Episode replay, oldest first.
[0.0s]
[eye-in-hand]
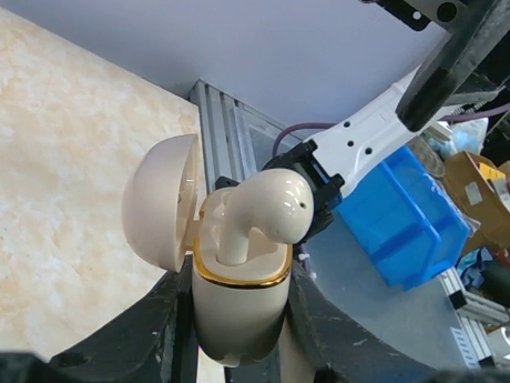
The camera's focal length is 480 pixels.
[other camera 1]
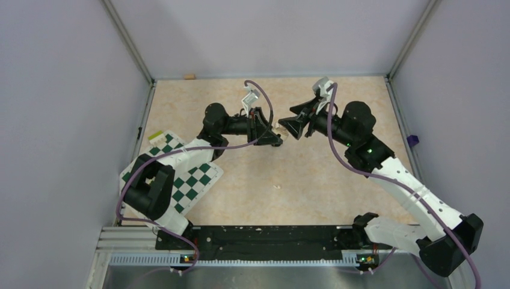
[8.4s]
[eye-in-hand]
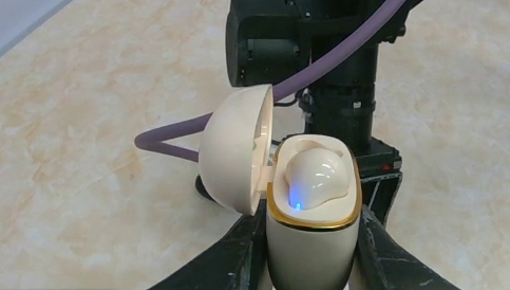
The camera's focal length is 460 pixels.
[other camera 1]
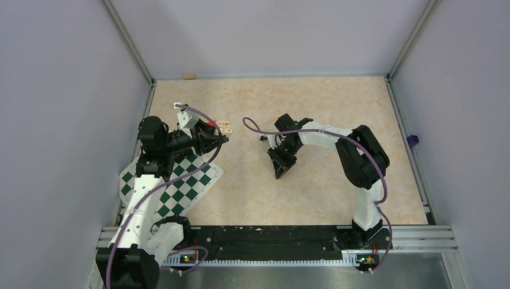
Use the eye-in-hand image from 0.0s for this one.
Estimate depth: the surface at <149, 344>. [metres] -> 0.080
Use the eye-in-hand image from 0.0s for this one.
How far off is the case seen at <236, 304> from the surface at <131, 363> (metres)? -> 0.033
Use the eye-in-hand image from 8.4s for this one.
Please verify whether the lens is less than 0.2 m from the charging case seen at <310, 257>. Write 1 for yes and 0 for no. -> 1
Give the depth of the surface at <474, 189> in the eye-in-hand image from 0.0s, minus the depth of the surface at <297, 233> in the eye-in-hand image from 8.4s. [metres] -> 3.015
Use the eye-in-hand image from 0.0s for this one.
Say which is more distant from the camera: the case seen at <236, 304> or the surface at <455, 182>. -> surface at <455, 182>
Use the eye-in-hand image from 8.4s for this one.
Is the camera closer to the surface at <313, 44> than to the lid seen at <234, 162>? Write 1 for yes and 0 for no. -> 0
